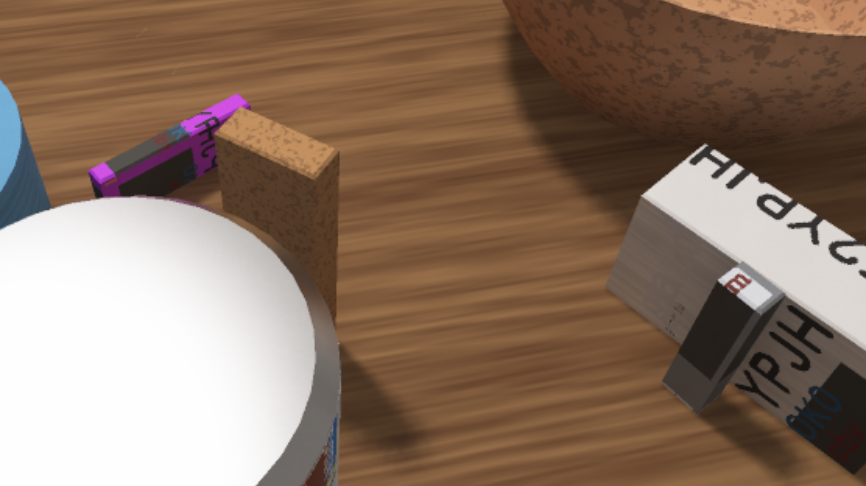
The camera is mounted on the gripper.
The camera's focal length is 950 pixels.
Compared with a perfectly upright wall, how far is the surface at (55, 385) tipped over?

90°

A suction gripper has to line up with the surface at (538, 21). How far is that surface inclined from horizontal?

66°

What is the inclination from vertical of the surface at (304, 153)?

90°

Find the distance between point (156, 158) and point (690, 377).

173 mm

